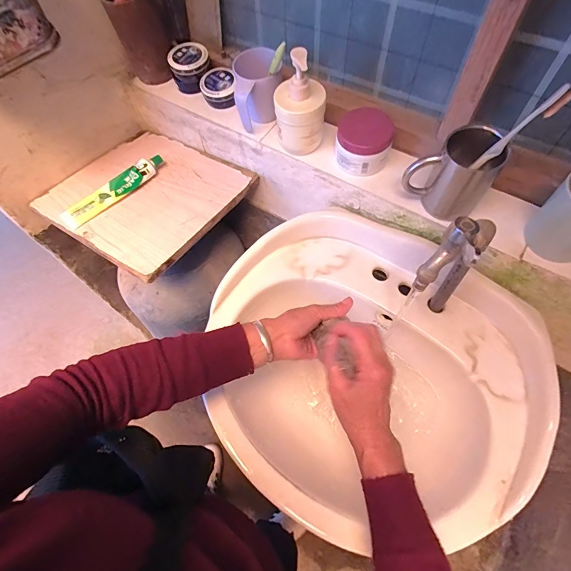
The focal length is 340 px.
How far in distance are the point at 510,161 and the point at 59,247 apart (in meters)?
0.87

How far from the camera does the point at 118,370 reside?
343mm

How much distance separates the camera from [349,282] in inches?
22.21

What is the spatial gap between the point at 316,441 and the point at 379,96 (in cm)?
57.2

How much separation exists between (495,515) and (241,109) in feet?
2.19

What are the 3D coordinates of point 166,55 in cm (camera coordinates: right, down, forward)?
(-21.8, -42.3, 62.6)

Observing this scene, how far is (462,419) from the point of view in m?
0.50

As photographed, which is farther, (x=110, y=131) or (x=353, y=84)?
(x=110, y=131)

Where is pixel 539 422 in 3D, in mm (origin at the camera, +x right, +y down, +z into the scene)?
(329, 178, 441)

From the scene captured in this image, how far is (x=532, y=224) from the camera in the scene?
476mm

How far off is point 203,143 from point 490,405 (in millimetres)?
680

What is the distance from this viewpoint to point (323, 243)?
0.60 m

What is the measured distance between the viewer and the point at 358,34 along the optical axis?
522 mm

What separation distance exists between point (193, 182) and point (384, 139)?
1.169ft

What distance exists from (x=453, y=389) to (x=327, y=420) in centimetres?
20.1

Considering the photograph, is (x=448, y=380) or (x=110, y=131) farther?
(x=110, y=131)

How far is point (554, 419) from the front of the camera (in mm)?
432

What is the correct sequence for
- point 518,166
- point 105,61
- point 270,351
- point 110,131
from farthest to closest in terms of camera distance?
1. point 110,131
2. point 105,61
3. point 518,166
4. point 270,351

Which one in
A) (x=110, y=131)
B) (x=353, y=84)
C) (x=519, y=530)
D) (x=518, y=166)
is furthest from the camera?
(x=519, y=530)

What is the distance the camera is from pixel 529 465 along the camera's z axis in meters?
0.42

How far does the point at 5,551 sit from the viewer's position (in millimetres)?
181

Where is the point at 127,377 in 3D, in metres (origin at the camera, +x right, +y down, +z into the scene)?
(-0.159, 0.093, 0.344)

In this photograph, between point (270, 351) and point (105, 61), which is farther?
point (105, 61)
